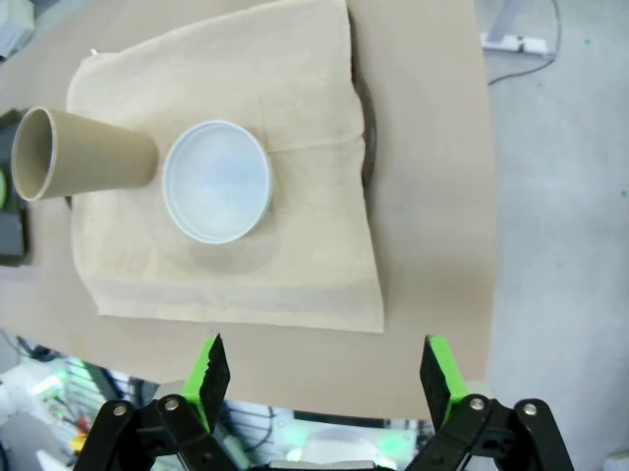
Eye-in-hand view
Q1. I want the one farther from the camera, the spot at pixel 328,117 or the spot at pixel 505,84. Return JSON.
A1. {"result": "spot at pixel 505,84"}

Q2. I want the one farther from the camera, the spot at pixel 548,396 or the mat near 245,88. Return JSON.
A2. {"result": "spot at pixel 548,396"}

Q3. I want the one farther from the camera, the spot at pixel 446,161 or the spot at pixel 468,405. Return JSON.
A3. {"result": "spot at pixel 446,161"}

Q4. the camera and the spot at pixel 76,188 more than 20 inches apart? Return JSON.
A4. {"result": false}

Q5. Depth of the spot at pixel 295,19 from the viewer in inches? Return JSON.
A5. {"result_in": 12.4}

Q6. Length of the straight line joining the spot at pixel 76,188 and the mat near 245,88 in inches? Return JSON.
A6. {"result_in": 7.9}

